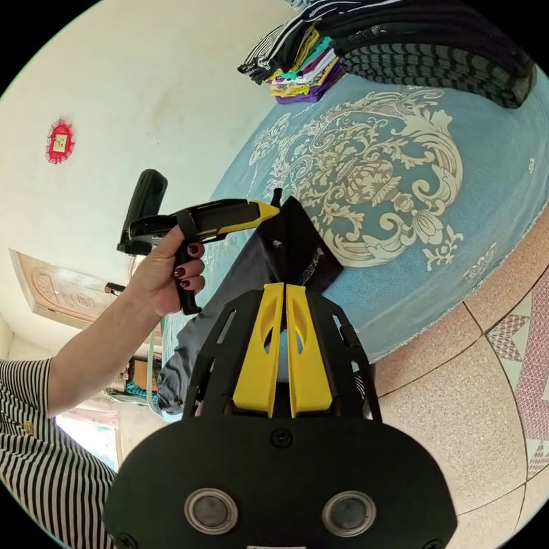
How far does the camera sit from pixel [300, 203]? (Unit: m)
0.336 meters.
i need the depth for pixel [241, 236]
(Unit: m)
0.518 meters.
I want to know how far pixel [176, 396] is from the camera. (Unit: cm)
63.4 centimeters.
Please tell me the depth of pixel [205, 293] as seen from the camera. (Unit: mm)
660 millimeters.
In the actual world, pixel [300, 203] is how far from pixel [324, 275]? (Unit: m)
0.167 meters.
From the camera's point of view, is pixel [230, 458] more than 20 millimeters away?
Yes.
